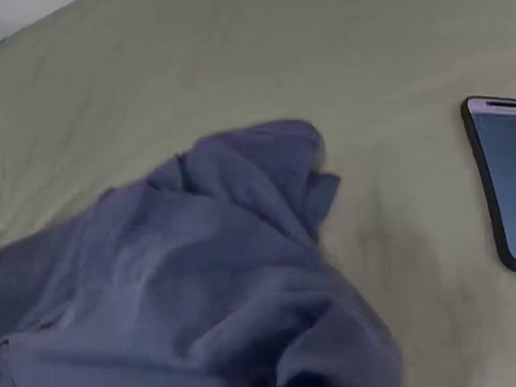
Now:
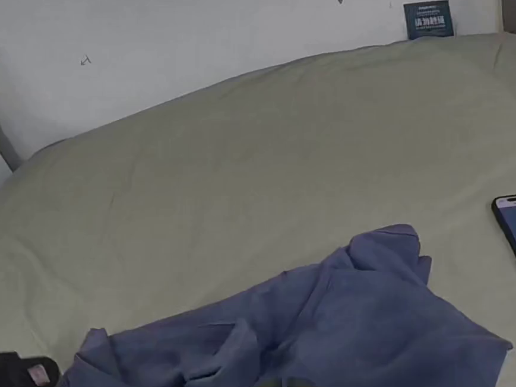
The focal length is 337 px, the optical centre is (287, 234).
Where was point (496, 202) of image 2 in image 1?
[469, 104]
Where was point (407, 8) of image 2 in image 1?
out of view
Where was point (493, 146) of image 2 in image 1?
[478, 32]
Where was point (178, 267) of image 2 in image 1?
[43, 179]
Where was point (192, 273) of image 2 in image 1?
[53, 185]
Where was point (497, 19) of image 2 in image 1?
out of view
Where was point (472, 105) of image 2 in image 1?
out of view
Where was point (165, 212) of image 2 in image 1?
[53, 108]
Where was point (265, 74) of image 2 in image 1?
out of view
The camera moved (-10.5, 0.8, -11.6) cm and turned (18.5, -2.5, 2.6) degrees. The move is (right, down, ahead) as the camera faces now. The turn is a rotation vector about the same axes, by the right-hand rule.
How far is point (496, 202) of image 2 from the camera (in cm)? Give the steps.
In image 1: (469, 104)
Lens distortion: too large to triangulate
Estimated depth ~ 36.4 cm
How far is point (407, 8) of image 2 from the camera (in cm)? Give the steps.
In image 1: out of view, so can't triangulate
Estimated depth ~ 95.7 cm
